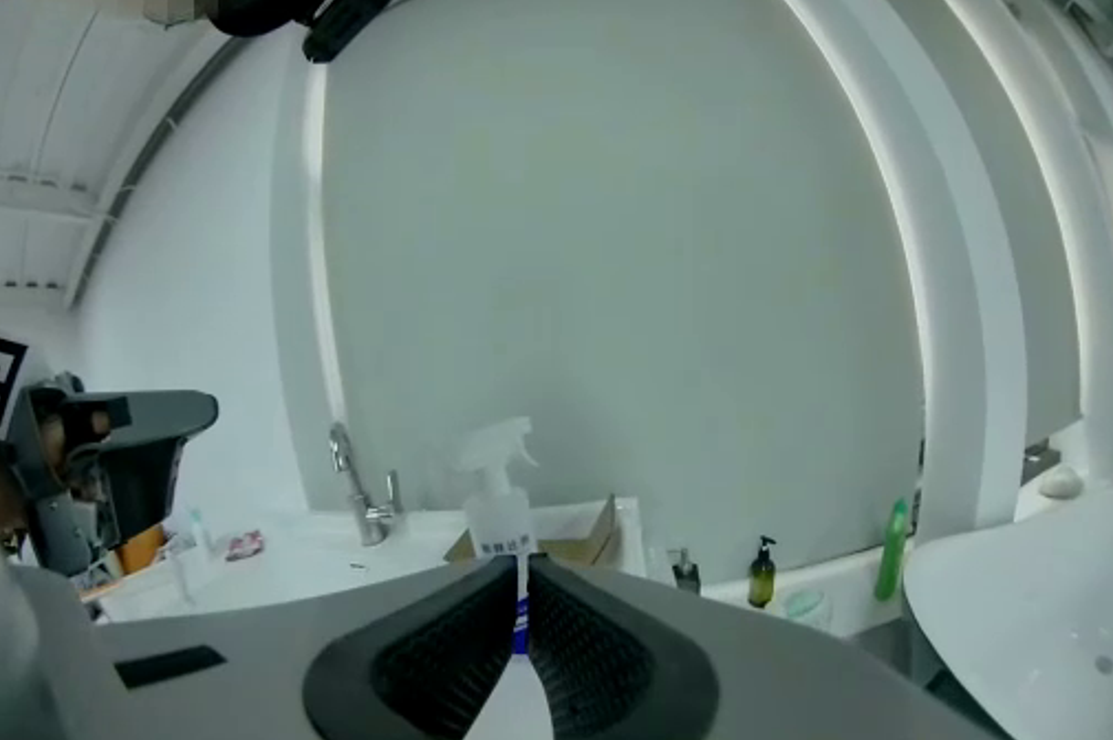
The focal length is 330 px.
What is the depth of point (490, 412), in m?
0.782
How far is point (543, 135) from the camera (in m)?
0.693
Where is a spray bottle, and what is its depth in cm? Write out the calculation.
Position in the image: (496, 512)
Edges: (472, 540), (533, 533)
Apparent size = sqrt((533 - 472)^2 + (540 - 533)^2) = 61 px
True size ≈ 5.7 cm
Distance = focal length * true size / apparent size = 330 * 5.7 / 61 = 30.8 cm
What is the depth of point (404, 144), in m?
0.781
